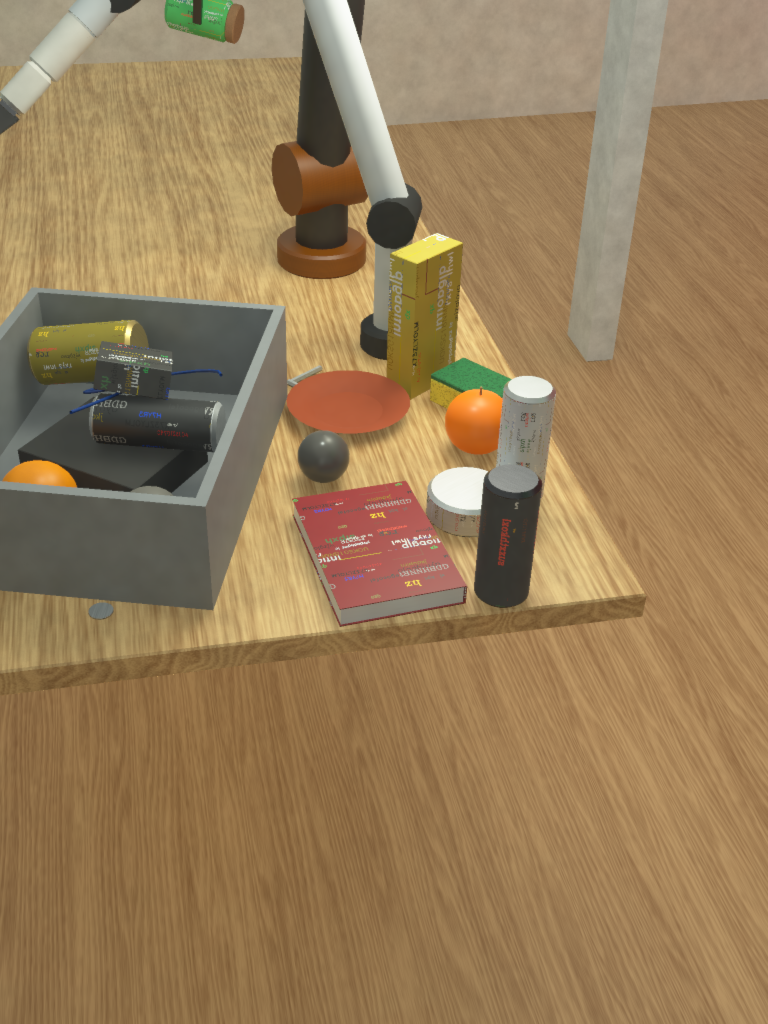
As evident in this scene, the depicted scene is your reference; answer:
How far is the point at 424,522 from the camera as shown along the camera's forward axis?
121.4cm

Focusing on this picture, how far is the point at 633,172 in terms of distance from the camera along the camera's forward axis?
8.555ft

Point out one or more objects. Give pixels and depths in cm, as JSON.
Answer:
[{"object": "box", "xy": [423, 311], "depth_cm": 139.6}, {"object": "coin", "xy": [101, 611], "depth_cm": 112.0}]

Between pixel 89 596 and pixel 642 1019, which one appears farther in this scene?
pixel 642 1019

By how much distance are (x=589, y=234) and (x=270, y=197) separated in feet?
3.423

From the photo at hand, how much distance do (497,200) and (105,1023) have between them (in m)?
2.817

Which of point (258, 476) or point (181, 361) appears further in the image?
point (181, 361)

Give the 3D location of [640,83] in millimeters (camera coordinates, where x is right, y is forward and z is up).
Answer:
(532, 2494, 889)

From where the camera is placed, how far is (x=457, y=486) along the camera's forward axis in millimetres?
1244

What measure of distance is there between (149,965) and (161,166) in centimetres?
129.3

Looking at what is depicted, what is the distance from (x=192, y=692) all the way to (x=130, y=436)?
788mm

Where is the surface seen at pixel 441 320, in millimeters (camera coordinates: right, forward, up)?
(68, 1431, 228)

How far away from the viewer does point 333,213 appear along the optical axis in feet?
5.552

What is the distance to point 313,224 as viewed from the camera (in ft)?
5.573

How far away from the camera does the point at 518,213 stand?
11.866 feet

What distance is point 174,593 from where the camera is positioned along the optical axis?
44.17 inches

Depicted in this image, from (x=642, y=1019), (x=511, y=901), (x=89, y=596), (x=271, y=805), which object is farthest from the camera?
(x=271, y=805)

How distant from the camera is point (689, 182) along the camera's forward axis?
152.23 inches
